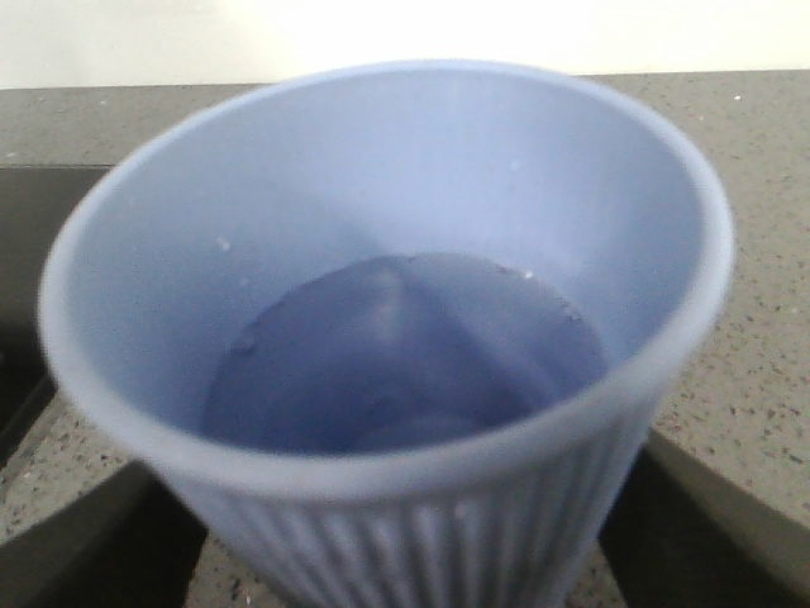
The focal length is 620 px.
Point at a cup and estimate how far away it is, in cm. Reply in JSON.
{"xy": [394, 329], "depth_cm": 13.1}
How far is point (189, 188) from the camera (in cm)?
10.0
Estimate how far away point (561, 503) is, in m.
0.07
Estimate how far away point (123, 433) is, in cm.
6.7
